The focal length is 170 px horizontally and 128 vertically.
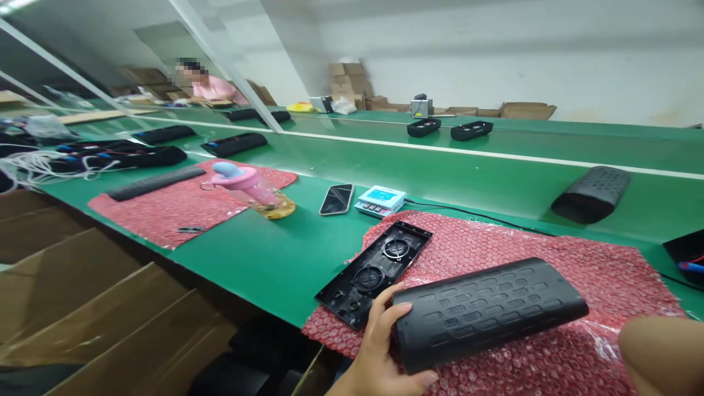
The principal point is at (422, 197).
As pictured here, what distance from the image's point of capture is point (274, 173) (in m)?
0.644

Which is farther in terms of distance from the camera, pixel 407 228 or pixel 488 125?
pixel 488 125

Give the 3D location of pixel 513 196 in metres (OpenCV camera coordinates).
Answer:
(0.290, -0.004, 0.559)

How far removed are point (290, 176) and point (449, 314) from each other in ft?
2.278

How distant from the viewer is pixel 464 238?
0.381m

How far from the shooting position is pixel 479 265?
1.077 ft

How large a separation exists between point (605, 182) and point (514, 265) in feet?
1.217

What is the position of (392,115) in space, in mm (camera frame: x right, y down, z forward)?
(-249, -901, 1437)

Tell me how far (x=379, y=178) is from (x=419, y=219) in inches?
11.16

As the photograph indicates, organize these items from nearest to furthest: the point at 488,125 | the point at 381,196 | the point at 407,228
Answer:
the point at 407,228 < the point at 381,196 < the point at 488,125

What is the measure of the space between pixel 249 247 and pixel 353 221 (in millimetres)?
230

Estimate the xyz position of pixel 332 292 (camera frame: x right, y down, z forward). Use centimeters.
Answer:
(-15.1, 20.9, 29.0)

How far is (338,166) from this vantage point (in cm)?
70.4

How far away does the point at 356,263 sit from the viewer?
0.327 m

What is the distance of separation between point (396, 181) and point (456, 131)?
54.1 cm

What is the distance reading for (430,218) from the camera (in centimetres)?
42.1

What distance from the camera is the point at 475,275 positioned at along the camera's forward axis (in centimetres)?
23.6

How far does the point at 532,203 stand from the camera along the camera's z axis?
525mm

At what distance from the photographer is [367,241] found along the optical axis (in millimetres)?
377

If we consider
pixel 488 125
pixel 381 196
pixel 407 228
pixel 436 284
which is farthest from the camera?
pixel 488 125

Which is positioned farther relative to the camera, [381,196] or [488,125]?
[488,125]

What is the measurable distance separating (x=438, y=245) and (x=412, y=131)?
0.815 m
